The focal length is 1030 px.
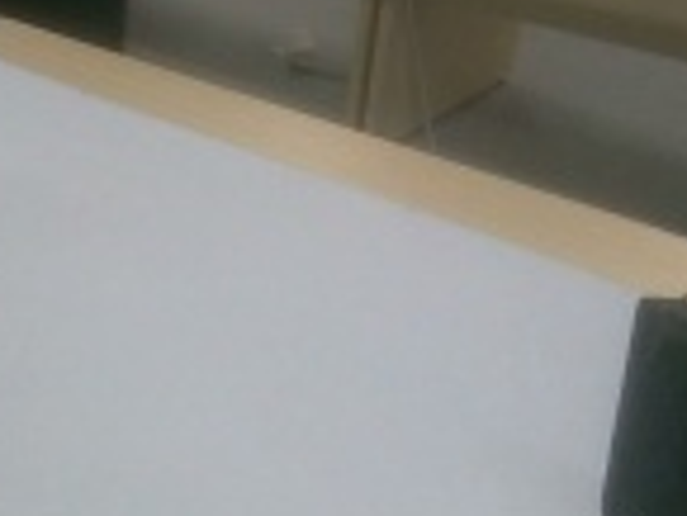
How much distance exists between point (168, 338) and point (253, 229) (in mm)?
88

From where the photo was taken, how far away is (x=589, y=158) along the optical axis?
2.097 m

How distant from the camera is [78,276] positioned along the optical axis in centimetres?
39.9

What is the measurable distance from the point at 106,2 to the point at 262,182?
3.788 ft

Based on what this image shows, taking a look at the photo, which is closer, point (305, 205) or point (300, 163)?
point (305, 205)

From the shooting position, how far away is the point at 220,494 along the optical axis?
1.016ft

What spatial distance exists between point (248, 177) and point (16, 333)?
0.525 ft

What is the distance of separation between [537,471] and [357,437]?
55 mm

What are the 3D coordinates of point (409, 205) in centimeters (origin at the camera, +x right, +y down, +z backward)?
(2.9, -2.5, -52.3)

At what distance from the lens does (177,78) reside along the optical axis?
24.88 inches

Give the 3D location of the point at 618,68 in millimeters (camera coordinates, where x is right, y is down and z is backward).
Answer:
(546, -391, -2324)

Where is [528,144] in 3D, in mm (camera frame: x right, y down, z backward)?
(337, -217, -2113)

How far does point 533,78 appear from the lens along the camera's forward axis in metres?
2.325

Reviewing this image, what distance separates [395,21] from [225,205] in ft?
4.775

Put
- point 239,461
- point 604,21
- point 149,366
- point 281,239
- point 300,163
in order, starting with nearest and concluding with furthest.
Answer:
point 239,461 → point 149,366 → point 281,239 → point 300,163 → point 604,21

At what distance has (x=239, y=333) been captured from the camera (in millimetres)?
380

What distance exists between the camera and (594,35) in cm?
172.2

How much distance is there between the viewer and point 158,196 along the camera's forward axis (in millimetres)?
464

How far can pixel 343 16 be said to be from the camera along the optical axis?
223.9 cm

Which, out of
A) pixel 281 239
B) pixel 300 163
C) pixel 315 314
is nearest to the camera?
pixel 315 314

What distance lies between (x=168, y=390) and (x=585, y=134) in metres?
1.929

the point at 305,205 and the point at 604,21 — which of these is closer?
the point at 305,205

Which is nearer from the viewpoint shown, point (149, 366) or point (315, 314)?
point (149, 366)
